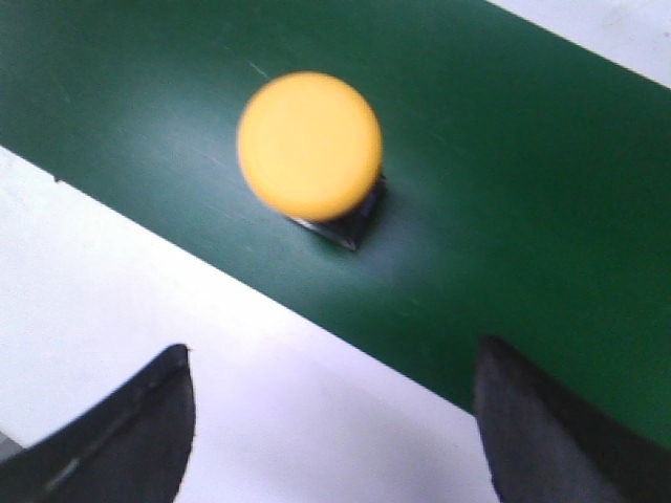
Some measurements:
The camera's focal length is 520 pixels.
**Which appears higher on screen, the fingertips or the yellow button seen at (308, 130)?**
The yellow button seen at (308, 130).

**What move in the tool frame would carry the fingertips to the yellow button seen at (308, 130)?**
Left: 0.3 in, up: 2.1 in, forward: 0.6 in.

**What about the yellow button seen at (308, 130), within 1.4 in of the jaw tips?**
No.

